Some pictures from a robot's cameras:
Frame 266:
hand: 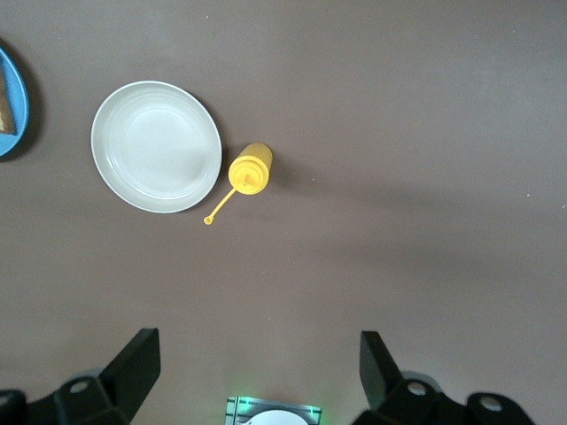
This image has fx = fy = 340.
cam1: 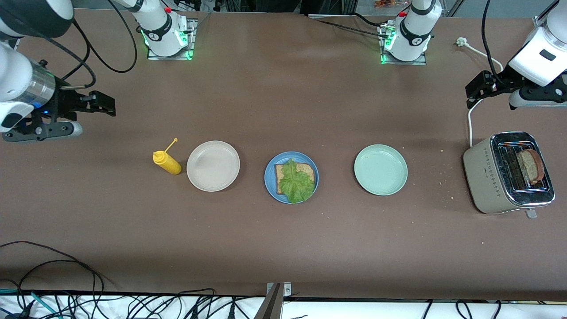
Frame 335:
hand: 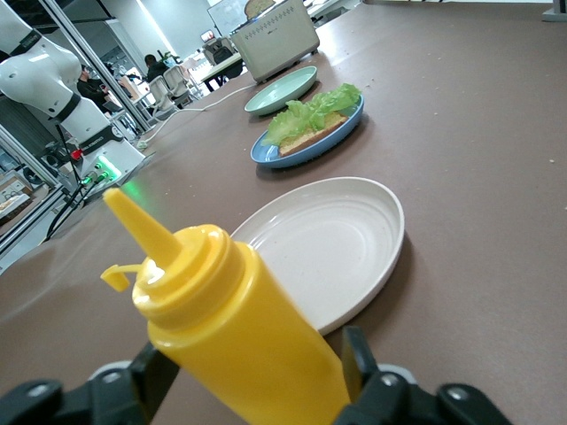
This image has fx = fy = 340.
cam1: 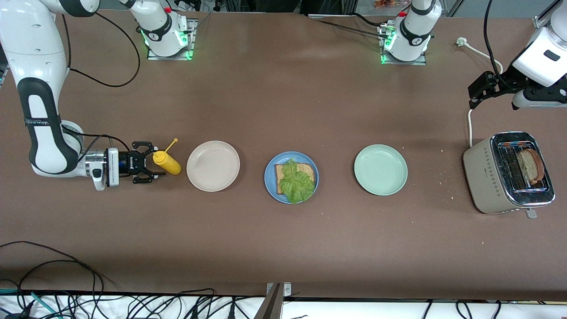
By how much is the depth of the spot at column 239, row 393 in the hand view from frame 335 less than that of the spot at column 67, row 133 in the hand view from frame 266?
41.7 cm.
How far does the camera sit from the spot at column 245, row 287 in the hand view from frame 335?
11.0 cm.
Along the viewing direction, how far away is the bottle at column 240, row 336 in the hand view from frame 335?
10.7 cm.
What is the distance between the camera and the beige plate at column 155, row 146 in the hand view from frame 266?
53.5 cm.
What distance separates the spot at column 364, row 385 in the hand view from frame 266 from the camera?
14.0 cm.
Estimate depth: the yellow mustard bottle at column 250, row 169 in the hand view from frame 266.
39.5 cm.
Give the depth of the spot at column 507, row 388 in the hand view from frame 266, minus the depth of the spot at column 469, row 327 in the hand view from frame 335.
47.5 cm.
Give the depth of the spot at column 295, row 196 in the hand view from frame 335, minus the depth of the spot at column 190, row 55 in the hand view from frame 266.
-11.2 cm.
